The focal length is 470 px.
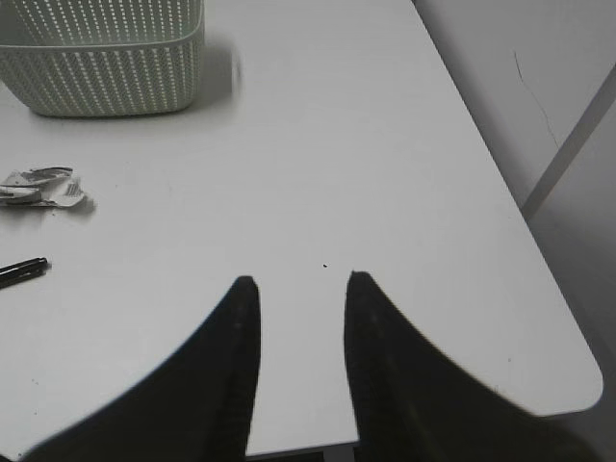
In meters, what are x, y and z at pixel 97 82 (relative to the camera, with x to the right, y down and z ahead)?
(-0.199, -0.122, 0.445)

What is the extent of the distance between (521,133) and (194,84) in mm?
330

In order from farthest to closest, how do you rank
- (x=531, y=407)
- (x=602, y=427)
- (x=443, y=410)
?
(x=602, y=427)
(x=531, y=407)
(x=443, y=410)

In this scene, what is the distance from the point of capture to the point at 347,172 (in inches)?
17.89

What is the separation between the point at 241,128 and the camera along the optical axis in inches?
19.16

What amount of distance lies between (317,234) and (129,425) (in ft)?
1.14

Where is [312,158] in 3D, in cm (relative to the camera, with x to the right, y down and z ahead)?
(0.1, -5.4, 46.4)

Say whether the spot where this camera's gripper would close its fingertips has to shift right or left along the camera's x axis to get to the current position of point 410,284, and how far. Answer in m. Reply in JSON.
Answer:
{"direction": "right", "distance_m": 0.082}

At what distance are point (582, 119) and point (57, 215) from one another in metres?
0.45

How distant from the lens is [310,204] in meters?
0.43

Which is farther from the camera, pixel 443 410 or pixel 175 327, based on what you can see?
pixel 175 327

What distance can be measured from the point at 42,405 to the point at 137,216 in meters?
0.16

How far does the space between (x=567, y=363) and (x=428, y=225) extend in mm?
147

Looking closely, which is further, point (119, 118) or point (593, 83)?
point (119, 118)

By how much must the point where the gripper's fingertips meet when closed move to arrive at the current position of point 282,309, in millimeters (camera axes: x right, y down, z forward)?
(-21, 49, 244)

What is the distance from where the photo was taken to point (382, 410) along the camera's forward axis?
80 mm

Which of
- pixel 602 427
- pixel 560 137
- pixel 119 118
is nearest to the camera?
pixel 602 427

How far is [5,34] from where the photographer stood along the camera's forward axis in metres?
0.47

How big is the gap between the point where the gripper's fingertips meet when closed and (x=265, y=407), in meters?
0.23

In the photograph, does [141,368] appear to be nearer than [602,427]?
Yes

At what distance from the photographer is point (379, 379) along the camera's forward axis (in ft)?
0.27

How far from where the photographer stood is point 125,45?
418 mm

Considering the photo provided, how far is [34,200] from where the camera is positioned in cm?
40.8

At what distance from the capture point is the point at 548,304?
1.240ft

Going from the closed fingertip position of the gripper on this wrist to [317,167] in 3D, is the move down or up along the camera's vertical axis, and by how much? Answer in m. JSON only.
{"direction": "up", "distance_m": 0.069}

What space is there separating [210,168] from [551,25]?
12.99 inches

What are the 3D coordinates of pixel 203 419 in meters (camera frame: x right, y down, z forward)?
(-0.014, 0.027, 0.063)
